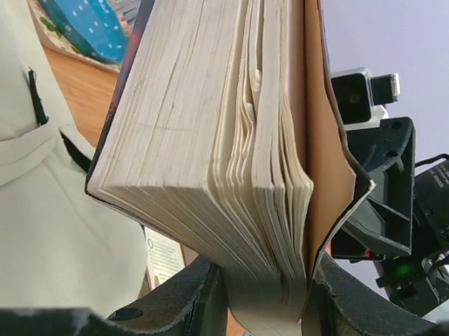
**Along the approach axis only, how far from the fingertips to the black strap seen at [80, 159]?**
20.6 centimeters.

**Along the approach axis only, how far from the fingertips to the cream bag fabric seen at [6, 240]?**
7.5 centimeters.

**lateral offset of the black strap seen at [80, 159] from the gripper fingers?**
20.3 centimeters left.

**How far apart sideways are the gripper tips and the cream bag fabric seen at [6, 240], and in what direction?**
20.3 centimeters left.

